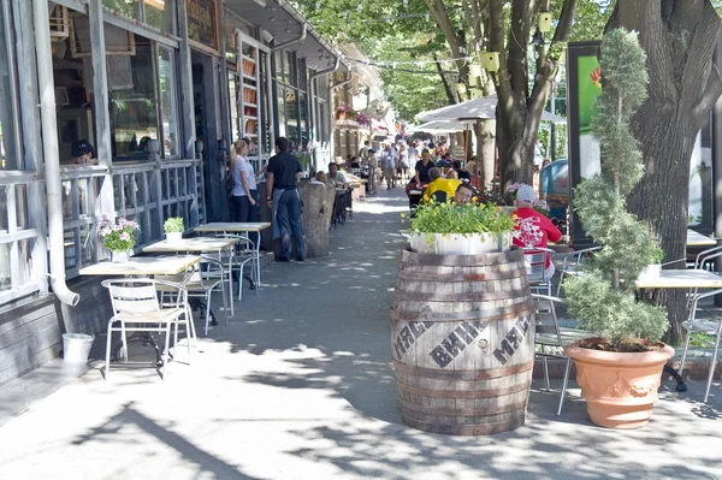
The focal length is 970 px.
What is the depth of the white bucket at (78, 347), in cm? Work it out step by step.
Edge pixels: (62, 340), (94, 340)
True size ≈ 25.1 cm
Size in pixels = 94 - 62 = 32 px
Depth = focal length * true size / size in pixels = 970 * 25.1 / 32 = 760.8 cm
